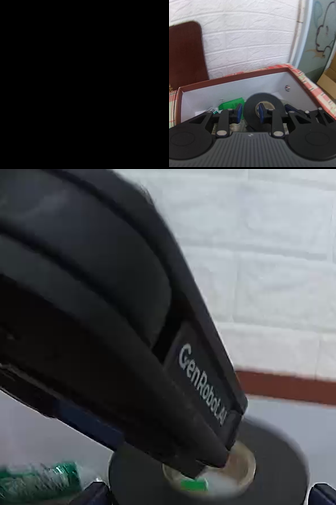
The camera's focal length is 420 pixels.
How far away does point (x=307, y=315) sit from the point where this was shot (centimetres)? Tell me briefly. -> By my estimate, point (x=307, y=315) is 42 cm from the camera.
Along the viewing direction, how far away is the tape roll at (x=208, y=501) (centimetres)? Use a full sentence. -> The tape roll at (x=208, y=501) lies at roughly 13 cm from the camera.
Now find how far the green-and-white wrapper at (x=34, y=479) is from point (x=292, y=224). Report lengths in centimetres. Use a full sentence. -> The distance separating point (x=292, y=224) and the green-and-white wrapper at (x=34, y=479) is roughly 33 cm.
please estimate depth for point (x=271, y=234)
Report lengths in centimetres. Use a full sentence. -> From where the picture was taken, point (x=271, y=234) is about 41 cm away.
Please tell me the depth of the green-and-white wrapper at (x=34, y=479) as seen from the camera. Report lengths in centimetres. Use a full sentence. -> From the viewpoint of this photo, the green-and-white wrapper at (x=34, y=479) is 23 cm away.
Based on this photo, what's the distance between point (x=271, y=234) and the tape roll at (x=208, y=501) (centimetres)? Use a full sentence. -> A straight line from point (x=271, y=234) to the tape roll at (x=208, y=501) would be 33 cm long.
